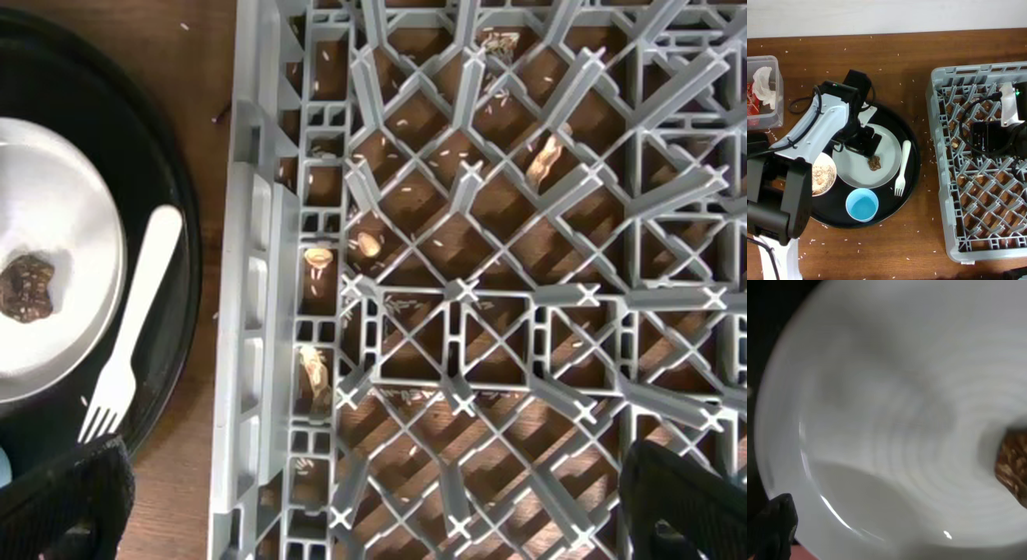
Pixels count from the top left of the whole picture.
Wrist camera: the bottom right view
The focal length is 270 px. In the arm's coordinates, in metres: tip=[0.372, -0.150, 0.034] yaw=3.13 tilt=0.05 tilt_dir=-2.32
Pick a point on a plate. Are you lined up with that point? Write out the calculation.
Plate: at (907, 412)
Where the gripper would land: (919, 454)
Gap right in the picture ≈ -0.004 m
Gap up in the picture ≈ 0.022 m
Picture right, in the arm's axes = (cos(yaw), sin(yaw)) = (cos(3.13), sin(3.13)) = (-1.000, 0.012)
Picture up, in the arm's axes = (-sin(yaw), cos(yaw)) = (-0.012, -1.000)
Move = gap right * picture right + gap up * picture up = -0.004 * (-1.000, 0.012) + 0.022 * (-0.012, -1.000) = (0.004, -0.022) m
New position = tip + move = (0.372, -0.150) + (0.004, -0.022) = (0.376, -0.172) m
Length of the move = sqrt(0.004^2 + (-0.022)^2) = 0.022 m
Lined up (within 0.02 m)? 0.022 >= 0.02, so no
